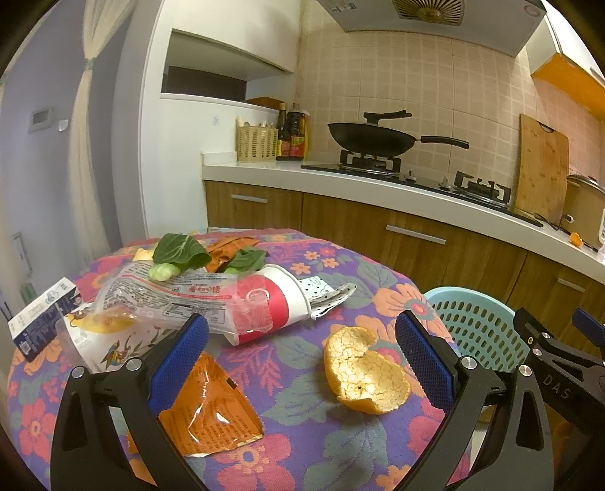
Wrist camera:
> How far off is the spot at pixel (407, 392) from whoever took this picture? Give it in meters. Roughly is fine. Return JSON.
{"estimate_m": 0.14}
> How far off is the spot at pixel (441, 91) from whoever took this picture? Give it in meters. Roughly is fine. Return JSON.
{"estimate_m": 0.71}
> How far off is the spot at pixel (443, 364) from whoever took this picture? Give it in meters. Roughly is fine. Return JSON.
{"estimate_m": 0.06}
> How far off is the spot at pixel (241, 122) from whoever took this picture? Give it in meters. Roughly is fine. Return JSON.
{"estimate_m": 0.80}
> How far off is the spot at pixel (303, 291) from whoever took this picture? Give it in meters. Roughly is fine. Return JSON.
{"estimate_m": 0.21}
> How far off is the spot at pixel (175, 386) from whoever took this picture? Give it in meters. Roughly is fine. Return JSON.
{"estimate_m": 0.07}
